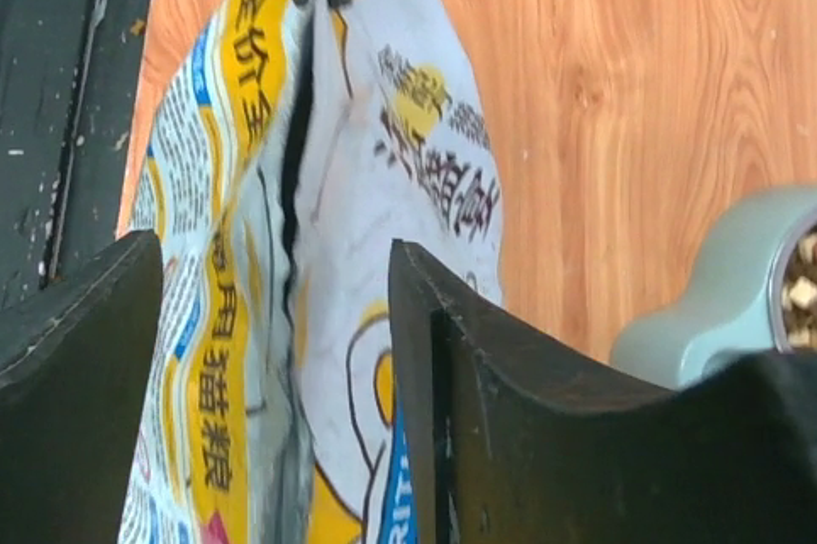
For the fingertips to be even with the pale green twin-bowl feeder, the arm must advance 9.2 cm.
Relative to the gripper, the pale green twin-bowl feeder is on the right.
